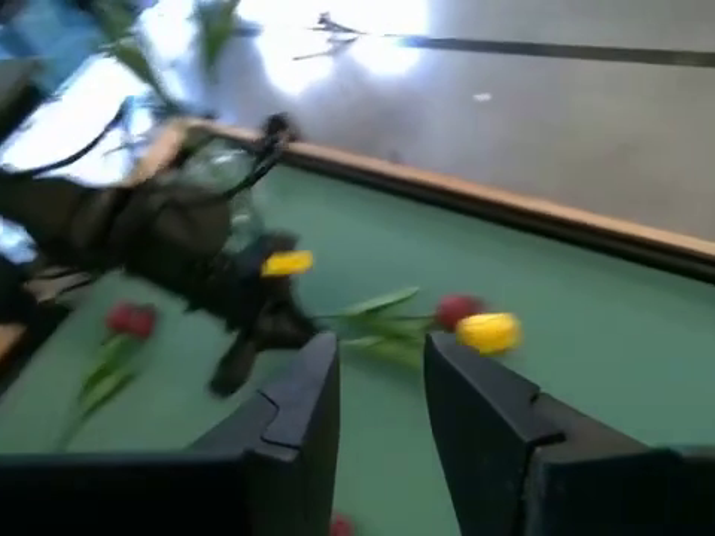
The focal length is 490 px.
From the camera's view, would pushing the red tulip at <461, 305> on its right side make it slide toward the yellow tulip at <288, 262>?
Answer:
yes
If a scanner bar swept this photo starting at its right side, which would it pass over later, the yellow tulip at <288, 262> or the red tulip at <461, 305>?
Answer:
the yellow tulip
